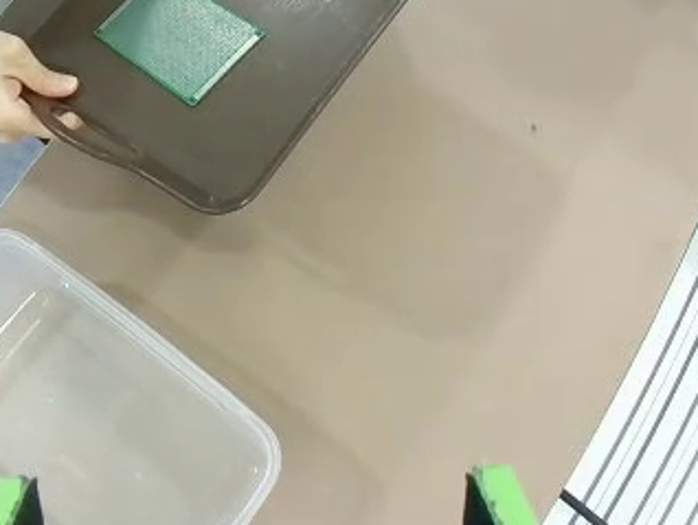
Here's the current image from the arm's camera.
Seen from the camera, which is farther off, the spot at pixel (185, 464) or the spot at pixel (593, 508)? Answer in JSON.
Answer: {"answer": "spot at pixel (593, 508)"}
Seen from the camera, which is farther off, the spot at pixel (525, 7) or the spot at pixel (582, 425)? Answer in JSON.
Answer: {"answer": "spot at pixel (525, 7)"}
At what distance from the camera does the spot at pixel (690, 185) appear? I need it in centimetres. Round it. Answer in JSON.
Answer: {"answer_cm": 74}
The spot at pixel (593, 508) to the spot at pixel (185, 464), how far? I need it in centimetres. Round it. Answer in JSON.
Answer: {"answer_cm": 42}
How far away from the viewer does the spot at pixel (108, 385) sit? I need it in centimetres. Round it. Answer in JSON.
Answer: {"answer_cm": 69}
